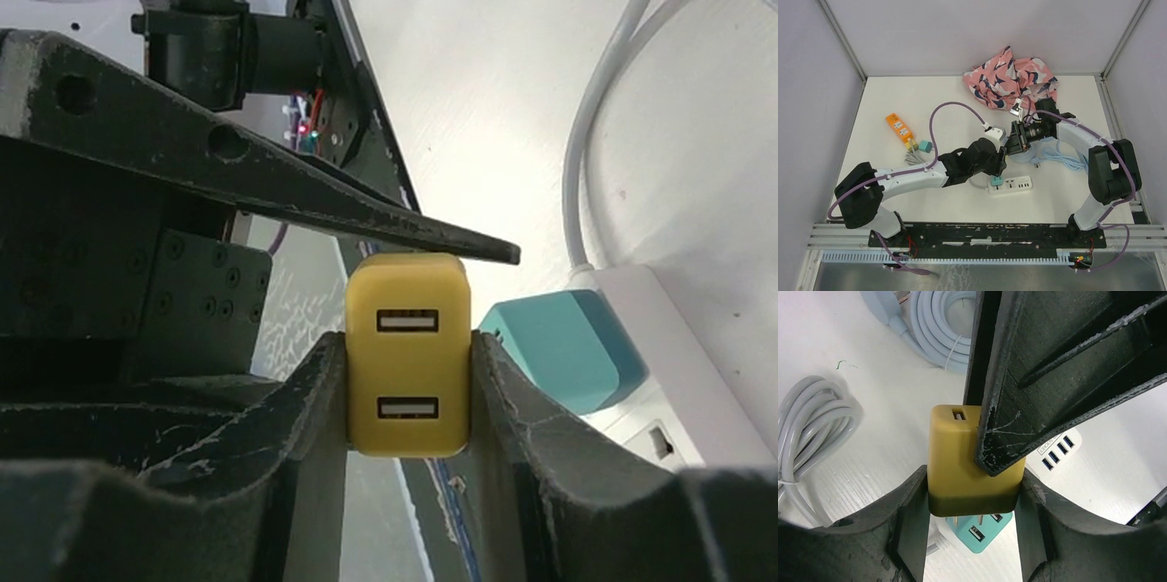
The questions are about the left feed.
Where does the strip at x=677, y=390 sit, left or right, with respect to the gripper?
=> right
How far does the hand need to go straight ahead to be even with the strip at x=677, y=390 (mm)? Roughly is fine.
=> roughly 31 millimetres
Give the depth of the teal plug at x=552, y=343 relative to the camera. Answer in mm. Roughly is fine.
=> roughly 225 millimetres
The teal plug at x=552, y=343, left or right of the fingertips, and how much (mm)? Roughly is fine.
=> 48 millimetres to the right
